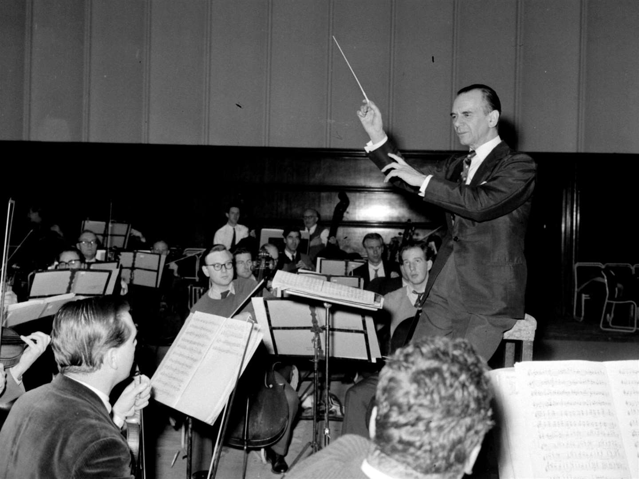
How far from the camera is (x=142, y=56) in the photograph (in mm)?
10703

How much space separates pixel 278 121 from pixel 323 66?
130 cm

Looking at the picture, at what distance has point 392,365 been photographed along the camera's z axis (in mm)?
1080

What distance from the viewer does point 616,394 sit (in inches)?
69.1

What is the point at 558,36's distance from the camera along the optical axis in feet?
32.9

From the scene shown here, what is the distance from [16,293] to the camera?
223 inches

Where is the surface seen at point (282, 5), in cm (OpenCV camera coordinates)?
(-68, -425, 1050)

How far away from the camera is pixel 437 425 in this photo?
1028mm

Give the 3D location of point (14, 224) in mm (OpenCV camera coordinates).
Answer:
(-5872, -295, 11164)

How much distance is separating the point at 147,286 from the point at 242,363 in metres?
5.00

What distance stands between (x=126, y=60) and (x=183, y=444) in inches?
341

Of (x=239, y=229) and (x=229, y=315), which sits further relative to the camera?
(x=239, y=229)

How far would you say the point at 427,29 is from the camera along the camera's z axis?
10.3 m

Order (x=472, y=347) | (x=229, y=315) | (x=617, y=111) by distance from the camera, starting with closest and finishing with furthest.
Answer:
(x=472, y=347), (x=229, y=315), (x=617, y=111)

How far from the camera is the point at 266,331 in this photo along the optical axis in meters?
3.51

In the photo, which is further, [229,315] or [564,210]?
[564,210]

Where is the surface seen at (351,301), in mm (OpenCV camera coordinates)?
(152, 297, 2775)

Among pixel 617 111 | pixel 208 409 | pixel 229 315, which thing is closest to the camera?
pixel 208 409

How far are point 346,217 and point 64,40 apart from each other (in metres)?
6.18

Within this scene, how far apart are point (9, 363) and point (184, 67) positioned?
873cm

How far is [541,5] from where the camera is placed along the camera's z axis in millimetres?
10047

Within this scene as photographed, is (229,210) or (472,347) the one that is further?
(229,210)

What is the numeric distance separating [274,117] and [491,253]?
8.72m
